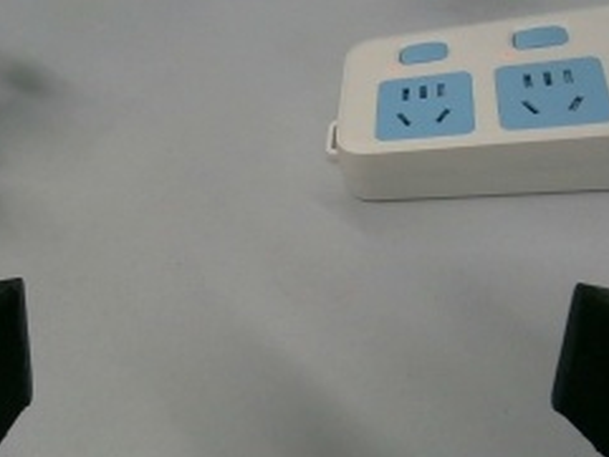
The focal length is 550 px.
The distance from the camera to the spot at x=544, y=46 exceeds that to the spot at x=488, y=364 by four centimetres.
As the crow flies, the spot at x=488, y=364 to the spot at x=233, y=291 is ten centimetres.
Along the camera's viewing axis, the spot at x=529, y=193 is twenty-one centimetres out.
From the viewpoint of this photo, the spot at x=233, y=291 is twenty-two centimetres away.
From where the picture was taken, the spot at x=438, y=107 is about twenty-one centimetres away.
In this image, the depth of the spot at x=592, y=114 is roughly nineteen centimetres.
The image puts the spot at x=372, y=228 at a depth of twenty-two centimetres.
